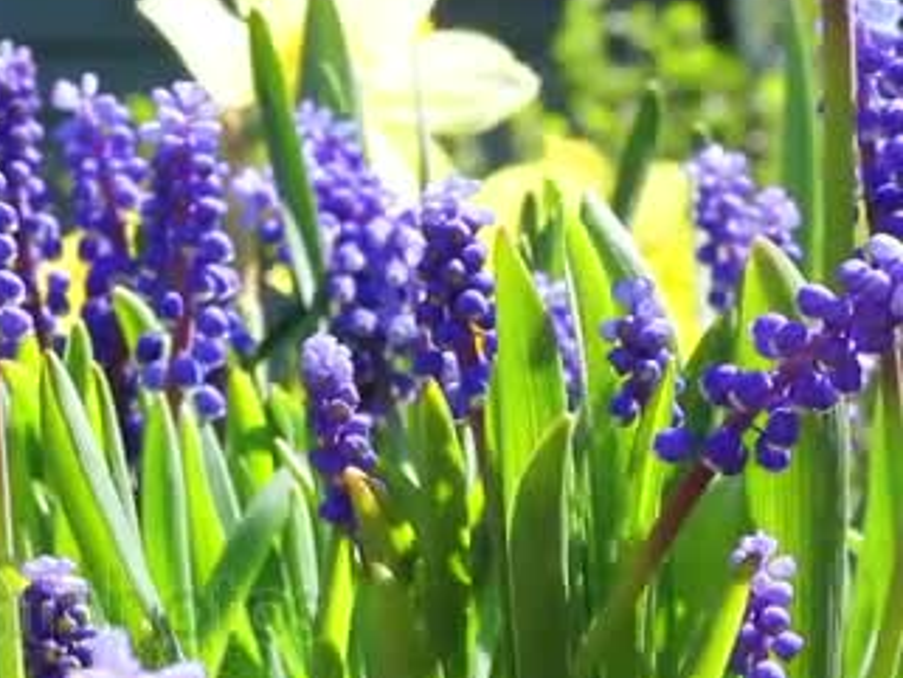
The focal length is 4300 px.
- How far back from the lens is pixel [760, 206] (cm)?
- ~73.8cm
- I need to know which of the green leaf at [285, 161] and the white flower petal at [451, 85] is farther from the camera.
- the white flower petal
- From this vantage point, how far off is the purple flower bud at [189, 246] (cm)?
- ~68.4cm
